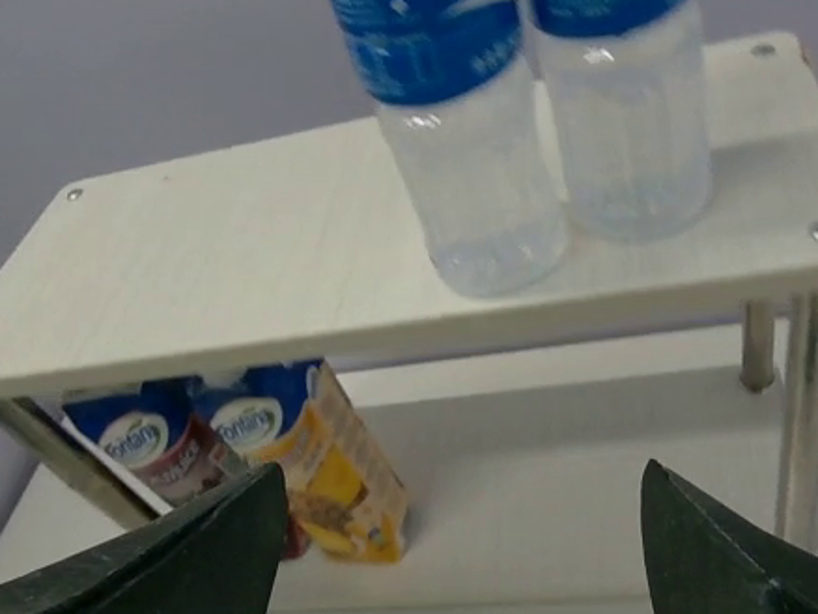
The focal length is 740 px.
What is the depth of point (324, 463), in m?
0.491
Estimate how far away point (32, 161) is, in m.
0.664
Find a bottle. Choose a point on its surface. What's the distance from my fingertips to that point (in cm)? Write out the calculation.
Where the fingertips would meet: at (460, 485), depth ≈ 14.9 cm
Bottle: at (426, 15), depth ≈ 24.1 cm
Ahead = object depth - fingertip depth = 24.1 - 14.9 = 9.2 cm
Right of the fingertips ≈ -1.4 cm
Down from the fingertips ≈ -14.3 cm
Total distance = sqrt(ahead^2 + right^2 + down^2) = sqrt(9.2^2 + (-1.4)^2 + (-14.3)^2) = 17.1 cm
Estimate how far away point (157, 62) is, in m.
0.585
